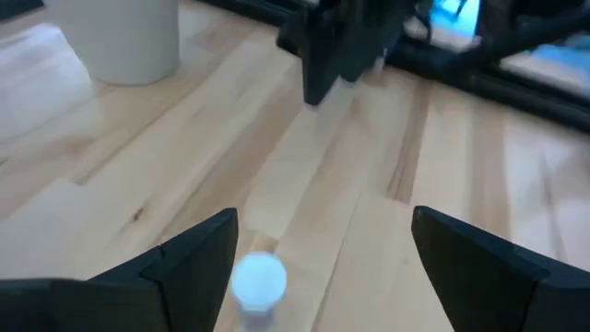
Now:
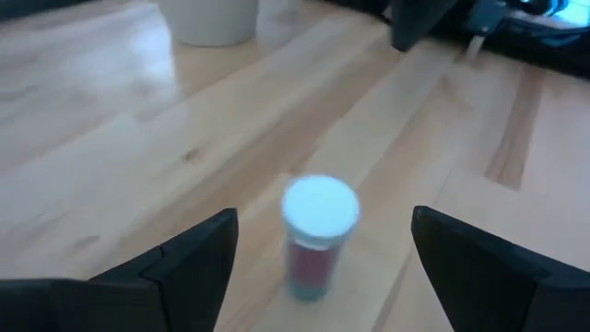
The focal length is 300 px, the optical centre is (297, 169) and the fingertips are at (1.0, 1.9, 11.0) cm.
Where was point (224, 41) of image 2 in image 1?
[150, 77]
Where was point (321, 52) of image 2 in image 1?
[246, 80]
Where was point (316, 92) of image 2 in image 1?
[246, 128]
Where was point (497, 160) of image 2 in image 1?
[394, 178]
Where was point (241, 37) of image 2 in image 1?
[167, 70]
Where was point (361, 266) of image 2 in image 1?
[295, 294]
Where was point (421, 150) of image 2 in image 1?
[337, 178]
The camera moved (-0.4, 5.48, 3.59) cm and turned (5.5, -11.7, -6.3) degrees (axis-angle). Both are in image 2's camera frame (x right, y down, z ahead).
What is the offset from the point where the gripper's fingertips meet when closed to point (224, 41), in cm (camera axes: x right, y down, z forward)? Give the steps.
Match in image 1: (150, 77)
Lens distortion: small
Corrected for the turn = (150, 77) rotated by (-5.5, 11.7, 6.3) degrees = (231, 102)
Disparity in y = 102 − 41 = 61 px
Pixels from centre = 102 − 169 = -67 px
Depth = (focal length × move down − pixels from centre × move ahead) ÷ disparity = (300 × 5.48 − (-67) × 3.59) ÷ 61 = (1644 − (-240.53)) ÷ 61 = 1884.53 ÷ 61 = 30.9 cm
Right of the camera ≈ -7.6 cm
Down from the camera ≈ -13.3 cm
Offset = (right, down, depth) − fingertips = (-7.6, -13.3, 30.9) − (1.0, 1.9, 11.0) = (-8.6, -15.2, 19.9) cm
Would the fingertips close on that exact spot? no
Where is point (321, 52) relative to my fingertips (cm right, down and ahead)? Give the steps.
Match in image 1: (246, 80)
Lens distortion: small
Corrected for the turn = (246, 80) rotated by (-5.5, 11.7, 6.3) degrees = (316, 110)
Disparity in y = 110 − 52 = 58 px
Pixels from centre = 110 − 169 = -59 px
Depth = (focal length × move down − pixels from centre × move ahead) ÷ disparity = (300 × 5.48 − (-59) × 3.59) ÷ 58 = (1644 − (-211.81)) ÷ 58 = 1855.81 ÷ 58 = 32.0 cm
Right of the camera = (x − centre x) × depth ÷ focal length = (321 − 297) × 32.0 ÷ 300 = 2.6 cm
Down from the camera = (y − centre y) × depth ÷ focal length = (52 − 169) × 32.0 ÷ 300 = -12.5 cm
Offset = (right, down, depth) − fingertips = (2.6, -12.5, 32.0) − (1.0, 1.9, 11.0) = (1.6, -14.4, 21.0) cm
Would the fingertips close on that exact spot? no
